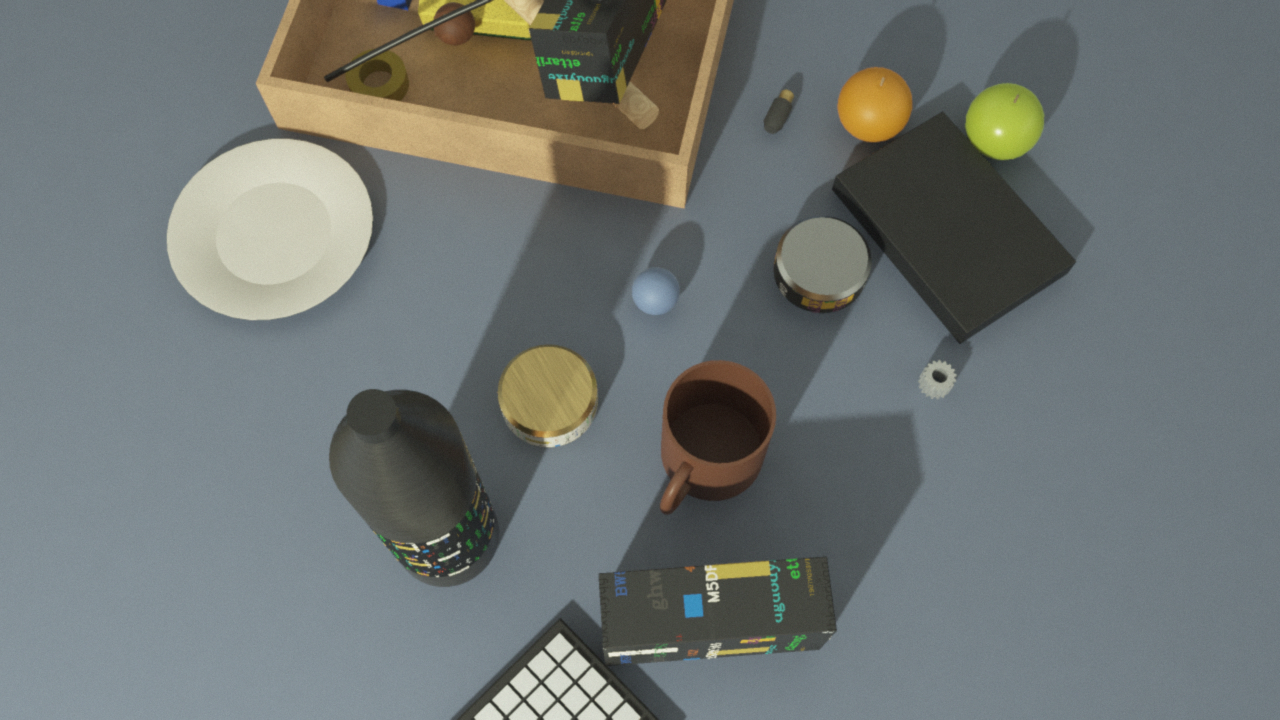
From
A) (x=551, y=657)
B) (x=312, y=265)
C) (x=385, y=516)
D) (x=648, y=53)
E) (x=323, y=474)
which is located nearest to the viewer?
(x=385, y=516)

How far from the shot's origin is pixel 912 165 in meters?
1.119

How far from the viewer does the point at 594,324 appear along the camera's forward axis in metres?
1.088

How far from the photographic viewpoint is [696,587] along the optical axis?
904 millimetres

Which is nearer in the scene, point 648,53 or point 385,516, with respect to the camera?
point 385,516

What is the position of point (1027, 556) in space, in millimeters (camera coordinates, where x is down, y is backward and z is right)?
(164, -1009, 324)

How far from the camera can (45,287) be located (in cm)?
110.1

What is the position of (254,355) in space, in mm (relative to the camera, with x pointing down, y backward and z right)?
(-4, -1076, -344)

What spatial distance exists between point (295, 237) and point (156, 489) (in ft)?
0.845

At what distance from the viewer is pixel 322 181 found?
113.2cm

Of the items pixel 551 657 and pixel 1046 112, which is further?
pixel 1046 112

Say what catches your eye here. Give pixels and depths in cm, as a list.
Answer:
- ball (655, 291): 105.5 cm

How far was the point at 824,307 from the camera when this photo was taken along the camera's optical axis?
3.529 ft

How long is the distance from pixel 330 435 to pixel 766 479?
38.0 cm

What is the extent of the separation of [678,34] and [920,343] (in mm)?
395

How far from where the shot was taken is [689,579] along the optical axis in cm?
90.6

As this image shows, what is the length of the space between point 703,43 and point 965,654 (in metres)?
0.628

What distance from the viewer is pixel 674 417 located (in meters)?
1.038
